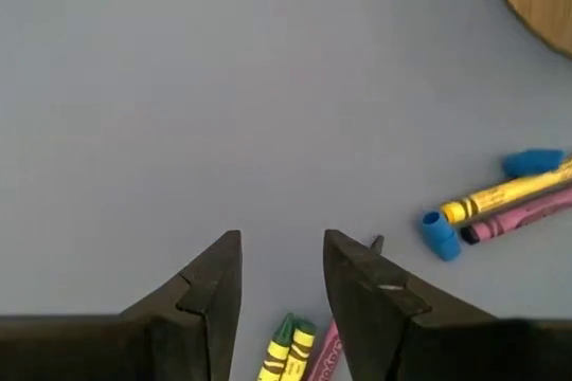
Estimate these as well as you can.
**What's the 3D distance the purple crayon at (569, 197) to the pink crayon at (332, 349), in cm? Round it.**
12cm

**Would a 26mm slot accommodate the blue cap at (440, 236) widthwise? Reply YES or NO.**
YES

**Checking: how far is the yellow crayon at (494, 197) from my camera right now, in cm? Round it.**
15cm

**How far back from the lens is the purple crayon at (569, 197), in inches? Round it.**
6in

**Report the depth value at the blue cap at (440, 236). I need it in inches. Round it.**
6in

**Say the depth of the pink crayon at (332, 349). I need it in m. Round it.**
0.15m

